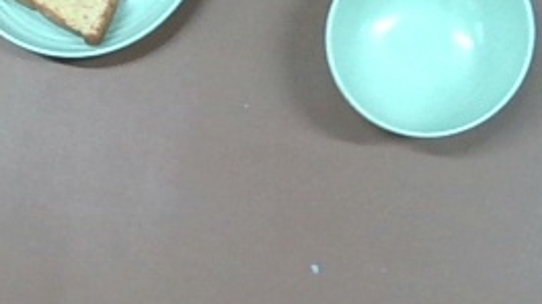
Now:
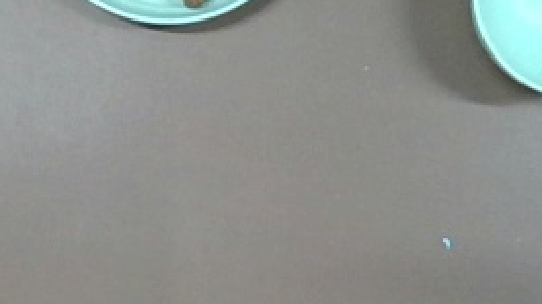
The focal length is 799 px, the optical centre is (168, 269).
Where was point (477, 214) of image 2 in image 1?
[343, 243]
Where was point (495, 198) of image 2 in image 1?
[360, 229]
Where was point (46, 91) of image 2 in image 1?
out of view
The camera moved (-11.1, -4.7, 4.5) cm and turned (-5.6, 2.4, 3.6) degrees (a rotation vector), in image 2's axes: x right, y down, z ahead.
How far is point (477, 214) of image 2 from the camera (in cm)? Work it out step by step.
Match in image 1: (343, 243)
Lens distortion: small
Corrected for the turn = (343, 243) rotated by (5.6, -2.4, -3.6) degrees = (305, 155)
Shift in x = 305 - 477 = -172 px
Pixels from centre = 305 - 168 = 137 px
Depth = (focal length * move right - pixels from centre * move ahead) / shift = (799 * (-11.1) - 137 * 4.5) / (-172) = (-8868.9 - 616.5) / (-172) = -9485.4 / (-172) = 55.1 cm
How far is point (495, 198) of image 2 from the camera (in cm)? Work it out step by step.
Match in image 1: (360, 229)
Lens distortion: small
Corrected for the turn = (360, 229) rotated by (5.6, -2.4, -3.6) degrees = (321, 140)
Shift in x = 321 - 495 = -174 px
Pixels from centre = 321 - 168 = 153 px
Depth = (focal length * move right - pixels from centre * move ahead) / shift = (799 * (-11.1) - 153 * 4.5) / (-174) = (-8868.9 - 688.5) / (-174) = -9557.4 / (-174) = 54.9 cm
